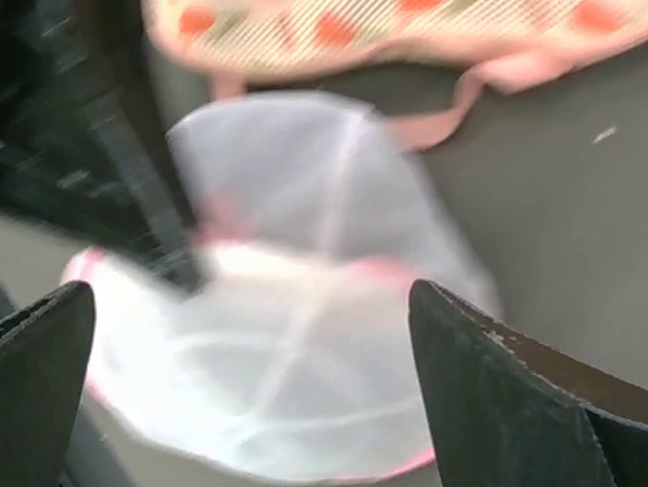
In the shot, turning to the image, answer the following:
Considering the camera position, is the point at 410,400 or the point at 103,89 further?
the point at 410,400

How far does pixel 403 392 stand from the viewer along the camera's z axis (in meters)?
0.228

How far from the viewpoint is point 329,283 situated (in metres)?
0.203

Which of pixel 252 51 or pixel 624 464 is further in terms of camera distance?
pixel 252 51

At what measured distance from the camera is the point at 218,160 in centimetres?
25.2

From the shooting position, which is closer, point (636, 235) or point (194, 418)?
point (194, 418)

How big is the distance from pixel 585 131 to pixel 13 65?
0.274 metres

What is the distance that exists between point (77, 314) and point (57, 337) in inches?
0.51

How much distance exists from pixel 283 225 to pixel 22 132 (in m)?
0.114

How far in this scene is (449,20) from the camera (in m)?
0.299

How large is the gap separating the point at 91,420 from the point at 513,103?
291 mm

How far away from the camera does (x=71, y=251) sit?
36.3 centimetres

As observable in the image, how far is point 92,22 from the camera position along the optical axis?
14.6 centimetres

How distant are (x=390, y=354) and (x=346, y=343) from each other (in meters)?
0.017

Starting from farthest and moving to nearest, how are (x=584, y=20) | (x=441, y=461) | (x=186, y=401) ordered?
(x=584, y=20) → (x=186, y=401) → (x=441, y=461)

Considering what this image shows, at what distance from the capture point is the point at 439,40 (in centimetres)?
30.1

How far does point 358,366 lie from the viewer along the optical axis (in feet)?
0.720

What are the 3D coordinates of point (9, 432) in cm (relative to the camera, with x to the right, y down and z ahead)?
(-5.1, 3.1, 9.4)

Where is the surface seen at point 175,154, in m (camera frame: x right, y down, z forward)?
(-0.046, -0.027, 0.180)

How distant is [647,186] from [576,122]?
4.7 centimetres

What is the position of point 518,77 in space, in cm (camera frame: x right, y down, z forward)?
(9.4, -8.1, 29.7)

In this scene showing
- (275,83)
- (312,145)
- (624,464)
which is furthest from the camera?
(275,83)

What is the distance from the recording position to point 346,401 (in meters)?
0.226
